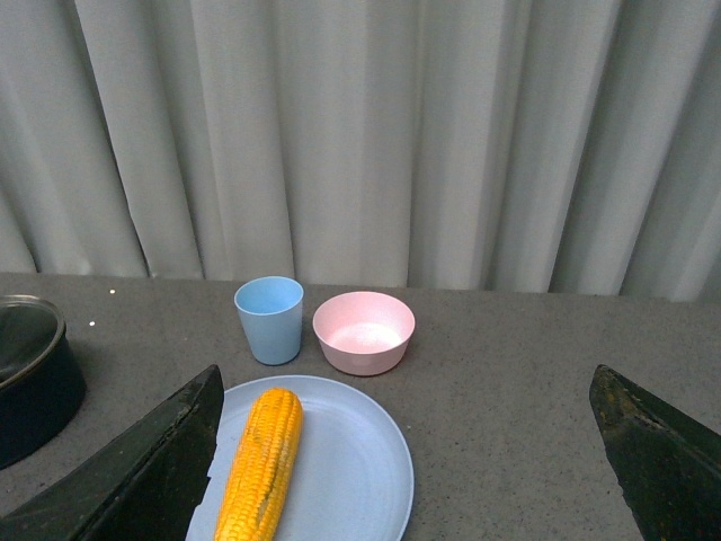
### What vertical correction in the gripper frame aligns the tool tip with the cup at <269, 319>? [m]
0.214 m down

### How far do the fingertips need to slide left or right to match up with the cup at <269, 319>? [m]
0.108 m to the left

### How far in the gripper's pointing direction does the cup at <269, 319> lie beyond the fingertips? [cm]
32.0 cm

